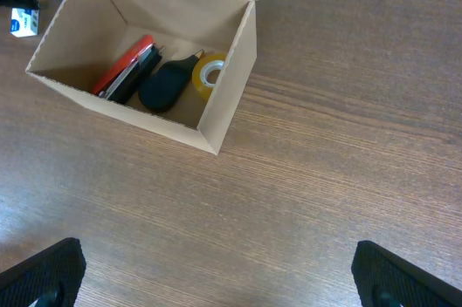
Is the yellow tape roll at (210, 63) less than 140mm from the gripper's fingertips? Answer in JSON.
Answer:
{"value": false}
